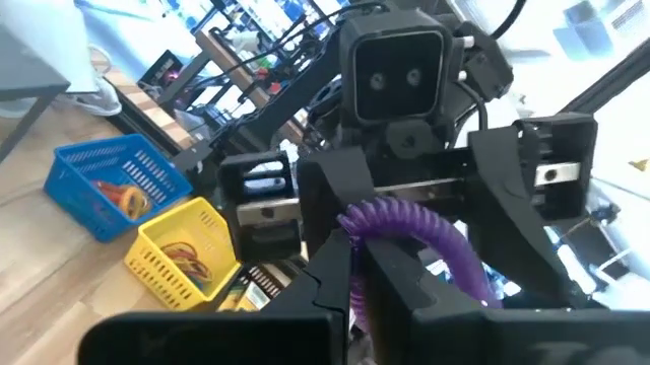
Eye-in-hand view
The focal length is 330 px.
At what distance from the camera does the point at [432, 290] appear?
6.5 centimeters

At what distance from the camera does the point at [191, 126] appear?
226.4 centimeters

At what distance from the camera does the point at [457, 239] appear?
10.9 centimeters

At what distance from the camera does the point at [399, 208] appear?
10.9 centimeters

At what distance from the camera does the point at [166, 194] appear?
49.9 centimeters

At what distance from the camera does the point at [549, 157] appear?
17.1 centimeters

